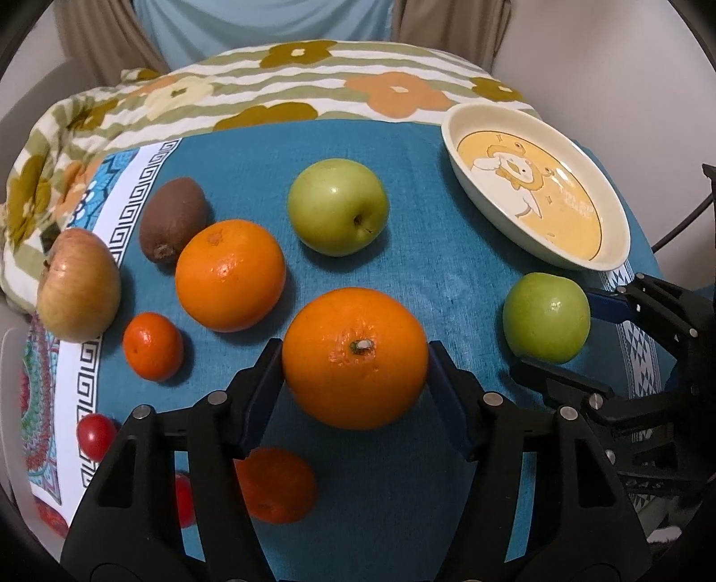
Question: Need to know the nearer one: the kiwi seen at (172, 220) or the flowered blanket seen at (278, 85).
Answer: The kiwi

Question: Figure out whether point (257, 211) or point (299, 464) is nearer the camera.
Answer: Point (299, 464)

Question: Range to point (345, 238)? Give it in cm. A rough figure will do. Say it as you would aloud.
Answer: Fourteen centimetres

Question: Let me know the depth of point (340, 478). Give it in cm. A rough figure will do. Say it as you would aloud.
Answer: Eleven centimetres

Question: I want to know how far point (294, 289) is from the camera. Give it in cm. A rough figure will do. Say it as you would aloud.
Answer: Fifteen centimetres

Question: Quick one: point (329, 104) or point (376, 373), which is farther out from the camera?
Answer: Point (329, 104)

